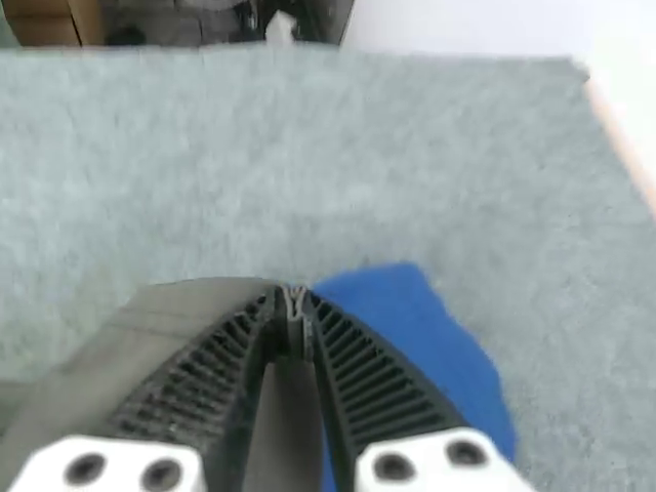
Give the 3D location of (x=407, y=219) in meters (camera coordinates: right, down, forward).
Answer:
(0.064, -0.016, 0.351)

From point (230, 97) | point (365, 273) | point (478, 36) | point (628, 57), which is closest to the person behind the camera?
point (365, 273)

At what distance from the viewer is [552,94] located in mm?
434

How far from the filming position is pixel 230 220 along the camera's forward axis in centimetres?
32.6

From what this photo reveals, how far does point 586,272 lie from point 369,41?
0.734 m

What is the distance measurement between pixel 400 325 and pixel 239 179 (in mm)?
157

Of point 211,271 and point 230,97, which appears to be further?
point 230,97

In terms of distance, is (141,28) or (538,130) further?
(141,28)

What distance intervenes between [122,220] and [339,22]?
0.909 meters

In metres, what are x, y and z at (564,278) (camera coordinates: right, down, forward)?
(0.181, 0.028, 0.350)

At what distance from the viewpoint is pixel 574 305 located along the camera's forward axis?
0.342m

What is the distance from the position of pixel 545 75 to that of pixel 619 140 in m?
0.090

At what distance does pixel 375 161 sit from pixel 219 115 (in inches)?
5.01

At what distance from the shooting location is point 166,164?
1.106 ft

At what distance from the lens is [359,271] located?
29.7 centimetres

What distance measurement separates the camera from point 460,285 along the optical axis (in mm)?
335

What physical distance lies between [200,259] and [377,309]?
0.122 meters

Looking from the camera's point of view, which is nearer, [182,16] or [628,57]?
[628,57]

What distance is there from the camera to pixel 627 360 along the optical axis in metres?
0.330

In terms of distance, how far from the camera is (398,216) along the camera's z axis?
0.351 m

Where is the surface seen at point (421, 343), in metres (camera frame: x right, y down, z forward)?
(0.059, 0.061, 0.277)

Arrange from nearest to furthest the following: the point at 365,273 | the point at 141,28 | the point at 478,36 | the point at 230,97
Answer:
1. the point at 365,273
2. the point at 230,97
3. the point at 478,36
4. the point at 141,28

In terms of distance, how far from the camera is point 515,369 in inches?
12.36
